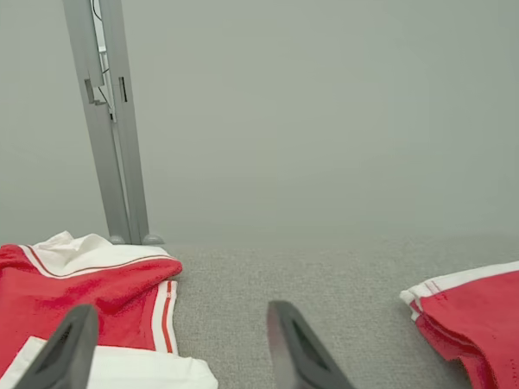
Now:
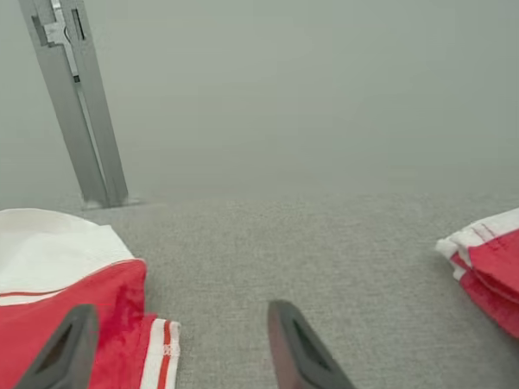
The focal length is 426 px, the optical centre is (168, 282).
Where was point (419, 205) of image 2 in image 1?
[393, 264]
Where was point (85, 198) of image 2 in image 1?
[111, 234]
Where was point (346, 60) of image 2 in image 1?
[346, 137]
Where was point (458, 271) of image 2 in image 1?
[415, 314]
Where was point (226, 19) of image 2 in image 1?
[247, 96]
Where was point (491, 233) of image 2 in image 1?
[438, 288]
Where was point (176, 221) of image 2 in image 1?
[201, 260]
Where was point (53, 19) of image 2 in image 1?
[101, 82]
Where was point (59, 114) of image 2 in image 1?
[97, 160]
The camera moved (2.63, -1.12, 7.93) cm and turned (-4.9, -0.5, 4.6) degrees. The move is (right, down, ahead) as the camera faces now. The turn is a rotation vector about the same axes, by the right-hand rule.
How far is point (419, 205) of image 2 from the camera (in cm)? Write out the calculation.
Same point in image 1: (393, 264)
Lens distortion: small
With the camera's turn undone = (393, 264) rotated by (4.9, 0.5, -4.6) degrees = (396, 209)
Shift in x = 396 - 419 = -23 px
Pixels from centre = 396 - 168 = 228 px
Depth = (focal length * move right - pixels from centre * move ahead) / shift = (426 * 2.63 - 228 * 7.93) / (-23) = (1120.38 - 1808.04) / (-23) = -687.66 / (-23) = 29.9 cm
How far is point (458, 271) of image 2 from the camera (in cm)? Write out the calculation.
Same point in image 1: (415, 314)
Lens distortion: small
With the camera's turn undone = (415, 314) rotated by (4.9, 0.5, -4.6) degrees = (420, 257)
Shift in x = 420 - 458 = -38 px
Pixels from centre = 420 - 168 = 252 px
Depth = (focal length * move right - pixels from centre * move ahead) / shift = (426 * 2.63 - 252 * 7.93) / (-38) = (1120.38 - 1998.36) / (-38) = -877.98 / (-38) = 23.1 cm
